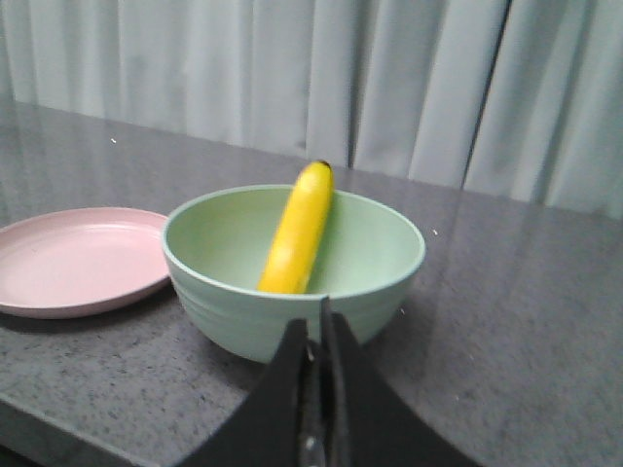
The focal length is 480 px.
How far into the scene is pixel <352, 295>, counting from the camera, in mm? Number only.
284
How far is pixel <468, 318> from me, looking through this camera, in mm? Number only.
444
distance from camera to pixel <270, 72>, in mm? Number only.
846
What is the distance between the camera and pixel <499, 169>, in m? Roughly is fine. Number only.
0.76
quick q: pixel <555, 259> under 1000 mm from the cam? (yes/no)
Yes.
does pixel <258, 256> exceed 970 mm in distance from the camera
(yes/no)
No.
